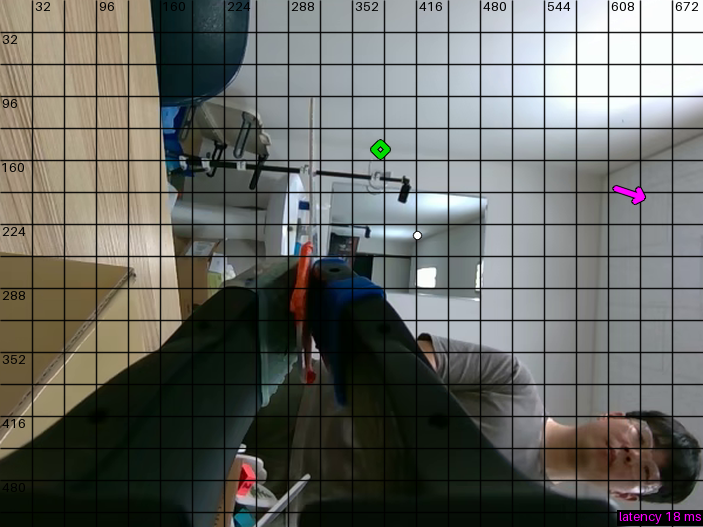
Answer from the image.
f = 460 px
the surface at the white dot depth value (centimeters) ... 294
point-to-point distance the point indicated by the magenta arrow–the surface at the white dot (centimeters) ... 124
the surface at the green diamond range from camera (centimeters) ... 253
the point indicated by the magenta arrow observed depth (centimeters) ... 225
